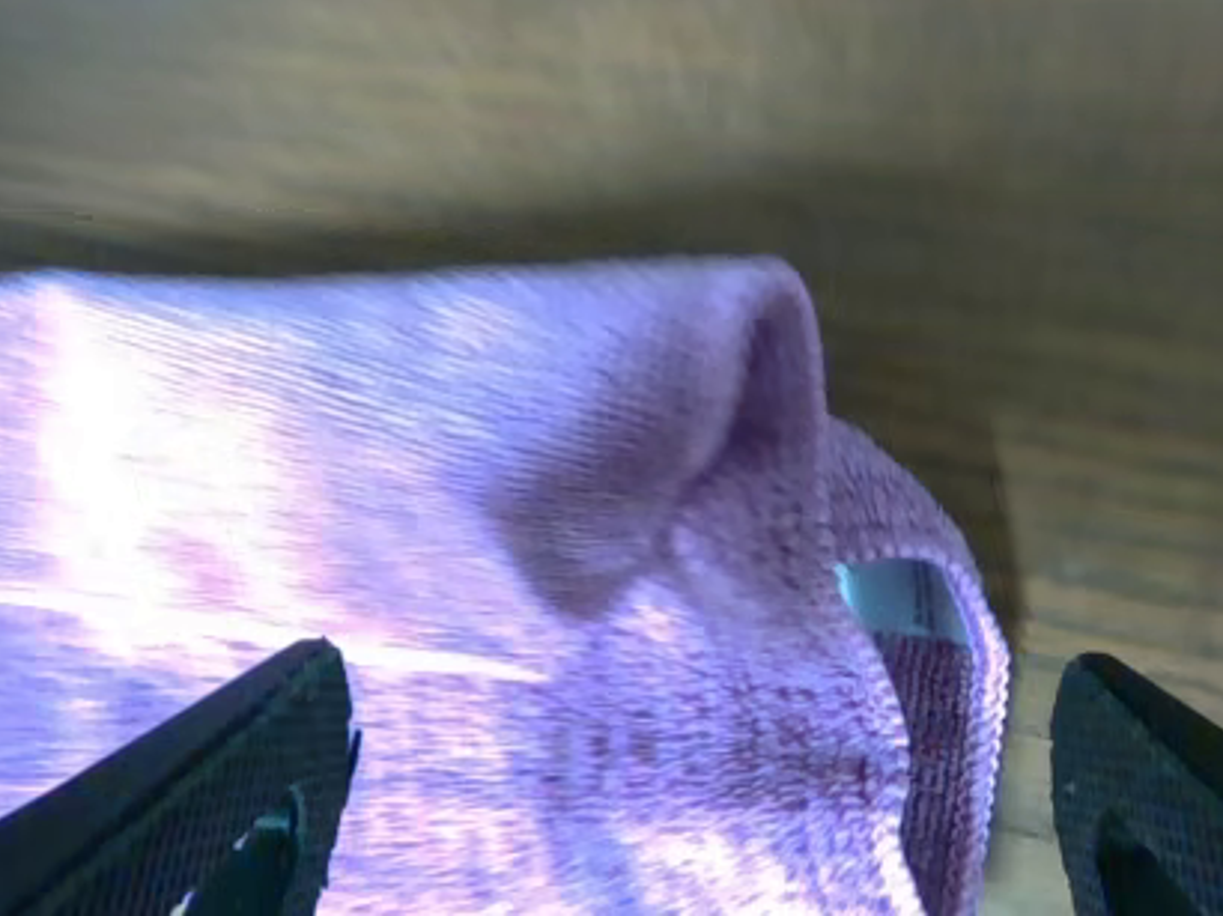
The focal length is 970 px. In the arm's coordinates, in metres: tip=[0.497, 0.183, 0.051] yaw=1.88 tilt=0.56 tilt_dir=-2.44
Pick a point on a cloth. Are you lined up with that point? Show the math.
Cloth: at (502, 472)
Going straight down, the gripper lands at: (757, 658)
Offset right in the picture: about -0.038 m
Offset up in the picture: about 0.025 m
Picture right, in the arm's axes = (cos(yaw), sin(yaw)) = (cos(1.88), sin(1.88)) = (-0.304, 0.953)
Picture up, in the arm's axes = (-sin(yaw), cos(yaw)) = (-0.953, -0.304)
Move = offset right * picture right + offset up * picture up = -0.038 * (-0.304, 0.953) + 0.025 * (-0.953, -0.304) = (-0.012, -0.044) m
Goal = tip + move = (0.497, 0.183) + (-0.012, -0.044) = (0.485, 0.139) m
Length of the move = sqrt((-0.012)^2 + (-0.044)^2) = 0.046 m
Lined up (within 0.02 m)? 0.046 >= 0.02, so no
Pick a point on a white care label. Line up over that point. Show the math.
White care label: at (899, 598)
Going straight down, the gripper lands at: (757, 658)
Offset right in the picture: about 0.018 m
Offset up in the picture: about 0.008 m
Picture right, in the arm's axes = (cos(yaw), sin(yaw)) = (cos(1.88), sin(1.88)) = (-0.304, 0.953)
Picture up, in the arm's axes = (-sin(yaw), cos(yaw)) = (-0.953, -0.304)
Move = offset right * picture right + offset up * picture up = 0.018 * (-0.304, 0.953) + 0.008 * (-0.953, -0.304) = (-0.013, 0.015) m
Goal = tip + move = (0.497, 0.183) + (-0.013, 0.015) = (0.484, 0.198) m
Length of the move = sqrt((-0.013)^2 + 0.015^2) = 0.01985 m
Lined up to begin with (within 0.02 m)? 0.01985 < 0.02, so yes
